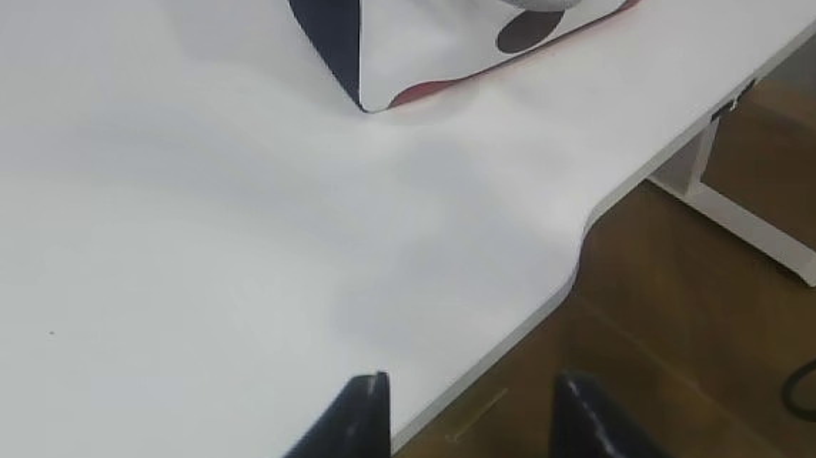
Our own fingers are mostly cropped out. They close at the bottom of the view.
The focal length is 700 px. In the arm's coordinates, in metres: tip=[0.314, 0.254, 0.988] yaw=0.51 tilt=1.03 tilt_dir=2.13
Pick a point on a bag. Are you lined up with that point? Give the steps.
Bag: at (410, 6)
Where the gripper would land if lowered vertically: below the picture
Error right in the picture ≈ -0.041 m
Error up in the picture ≈ 0.305 m
Picture right, in the arm's axes = (cos(yaw), sin(yaw)) = (cos(0.51), sin(0.51)) = (0.873, 0.488)
Picture up, in the arm's axes = (-sin(yaw), cos(yaw)) = (-0.488, 0.873)
Move = error right × picture right + error up × picture up = -0.041 × (0.873, 0.488) + 0.305 × (-0.488, 0.873) = (-0.185, 0.246) m
New position = tip + move = (0.314, 0.254) + (-0.185, 0.246) = (0.129, 0.500) m
Length of the move = √((-0.185)² + 0.246²) = 0.308 m
Lined up (within 0.02 m)? 0.308 ≥ 0.02, so no
